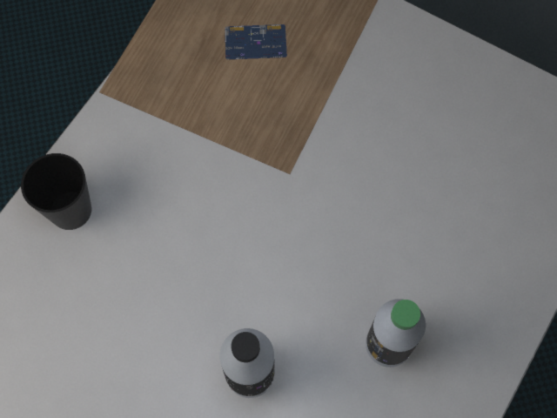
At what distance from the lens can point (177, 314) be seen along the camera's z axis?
3.463 ft

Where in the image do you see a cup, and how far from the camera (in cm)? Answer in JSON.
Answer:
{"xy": [57, 190], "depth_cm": 109.7}

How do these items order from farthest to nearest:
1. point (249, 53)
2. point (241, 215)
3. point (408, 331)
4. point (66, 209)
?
point (249, 53) > point (241, 215) > point (66, 209) > point (408, 331)

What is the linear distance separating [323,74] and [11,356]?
21.73 inches

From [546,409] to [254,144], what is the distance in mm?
963

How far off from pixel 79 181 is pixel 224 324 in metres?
0.256

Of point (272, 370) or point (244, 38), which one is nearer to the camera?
point (272, 370)

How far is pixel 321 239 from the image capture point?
109.2 cm

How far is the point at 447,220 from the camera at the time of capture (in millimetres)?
1101

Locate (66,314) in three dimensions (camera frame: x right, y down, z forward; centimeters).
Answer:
(-26.3, 13.1, 105.5)

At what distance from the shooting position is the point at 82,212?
1056mm

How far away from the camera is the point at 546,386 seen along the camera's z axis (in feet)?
5.734

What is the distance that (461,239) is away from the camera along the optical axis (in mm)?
1092

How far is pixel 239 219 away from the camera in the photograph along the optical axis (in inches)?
43.38

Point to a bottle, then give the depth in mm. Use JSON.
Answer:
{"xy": [395, 333], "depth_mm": 918}

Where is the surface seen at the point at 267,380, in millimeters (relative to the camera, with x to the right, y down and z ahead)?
(-12, 195, 964)

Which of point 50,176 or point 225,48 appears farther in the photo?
point 225,48

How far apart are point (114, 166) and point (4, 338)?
0.851 feet

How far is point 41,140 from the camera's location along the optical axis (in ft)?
6.396
